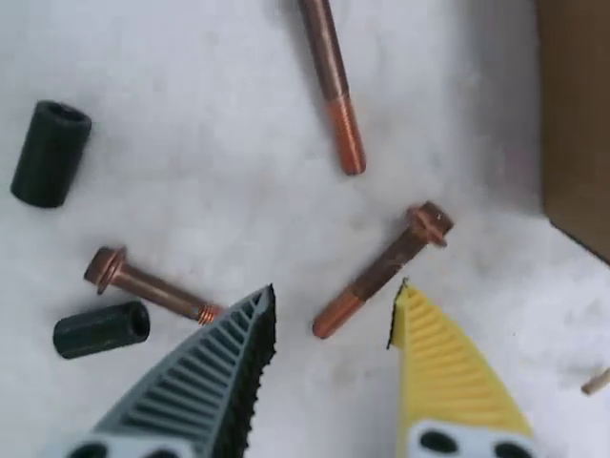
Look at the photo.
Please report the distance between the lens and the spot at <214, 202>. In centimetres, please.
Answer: 17.5 cm
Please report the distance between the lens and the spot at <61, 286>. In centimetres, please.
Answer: 19.0 cm
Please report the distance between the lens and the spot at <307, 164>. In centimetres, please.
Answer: 16.8 cm
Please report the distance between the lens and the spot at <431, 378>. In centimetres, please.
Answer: 9.0 cm
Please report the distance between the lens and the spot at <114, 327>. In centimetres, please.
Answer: 18.1 cm
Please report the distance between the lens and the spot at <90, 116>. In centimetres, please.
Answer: 16.4 cm
